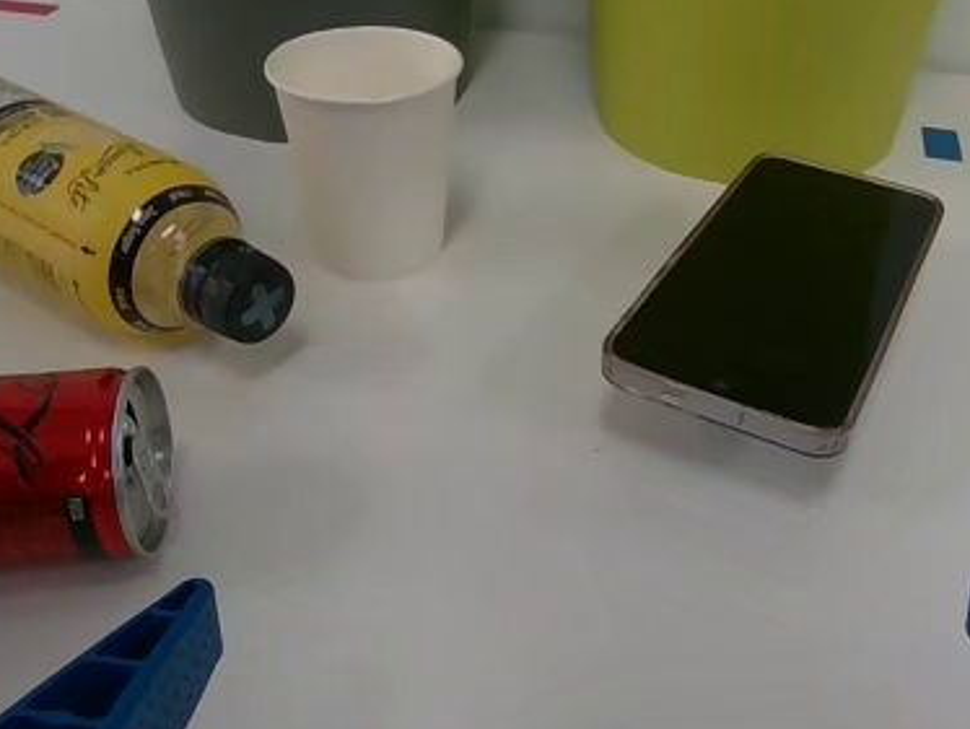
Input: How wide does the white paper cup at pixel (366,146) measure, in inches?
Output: 2.4 inches
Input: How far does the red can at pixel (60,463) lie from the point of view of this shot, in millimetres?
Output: 254 millimetres
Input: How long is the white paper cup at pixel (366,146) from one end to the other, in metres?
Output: 0.100 metres
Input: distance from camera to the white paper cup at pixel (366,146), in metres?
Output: 0.363 metres
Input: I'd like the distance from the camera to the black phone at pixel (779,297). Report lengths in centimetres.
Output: 34.2 centimetres
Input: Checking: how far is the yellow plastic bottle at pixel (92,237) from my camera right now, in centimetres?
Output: 33.4 centimetres
